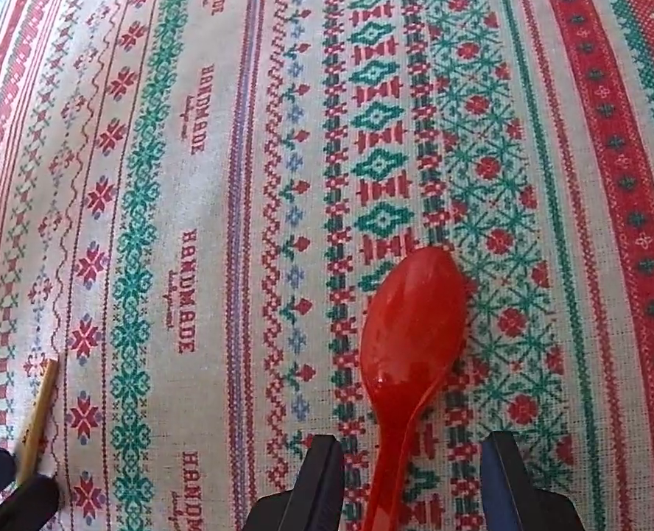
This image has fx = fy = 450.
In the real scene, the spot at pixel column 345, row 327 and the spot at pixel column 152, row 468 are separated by 8 centimeters, point to point.
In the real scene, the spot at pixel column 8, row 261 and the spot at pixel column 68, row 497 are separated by 11 centimeters, point to point.
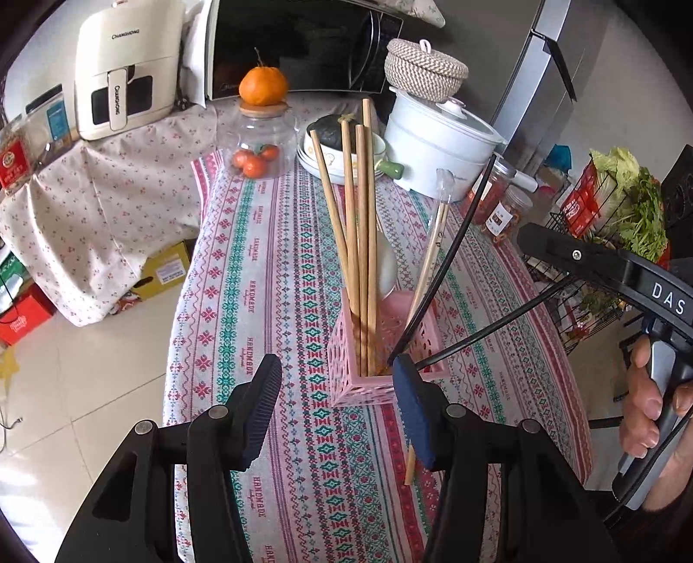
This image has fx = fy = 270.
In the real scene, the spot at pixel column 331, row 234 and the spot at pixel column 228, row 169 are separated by 24 centimeters, point to point.
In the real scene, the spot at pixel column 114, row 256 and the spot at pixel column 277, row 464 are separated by 53 centimeters, point to point.
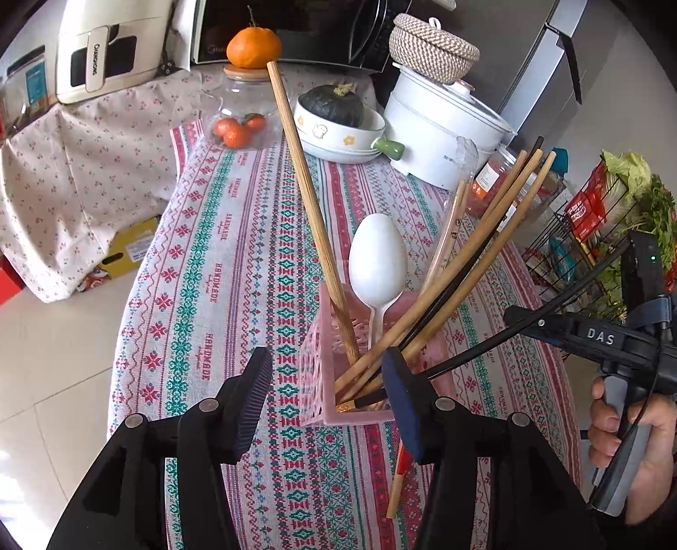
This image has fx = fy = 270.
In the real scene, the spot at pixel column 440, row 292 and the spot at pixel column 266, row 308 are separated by 16 centimeters, point to point.
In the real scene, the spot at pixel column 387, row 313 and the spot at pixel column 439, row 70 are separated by 46 centimeters, point to point.
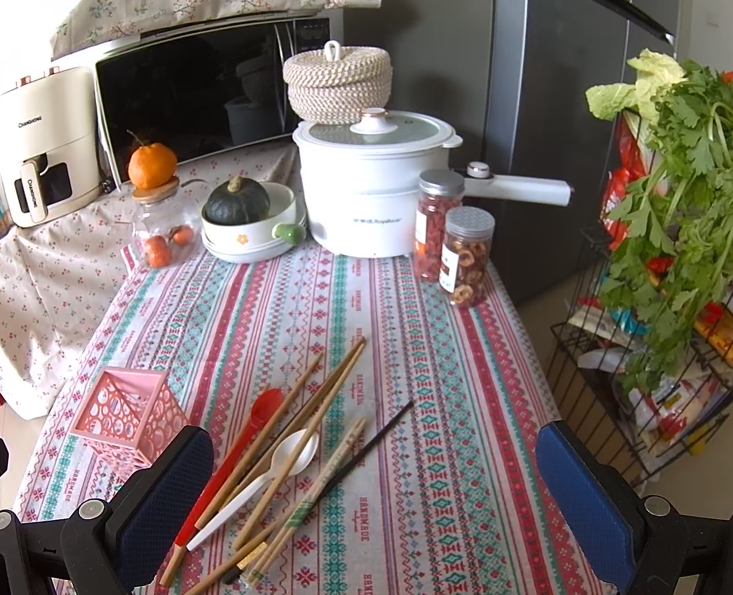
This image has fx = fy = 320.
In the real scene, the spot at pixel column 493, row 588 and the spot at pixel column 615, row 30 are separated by 104 centimeters, point to point.
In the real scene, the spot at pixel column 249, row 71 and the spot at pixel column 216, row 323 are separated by 48 centimeters, point to point.
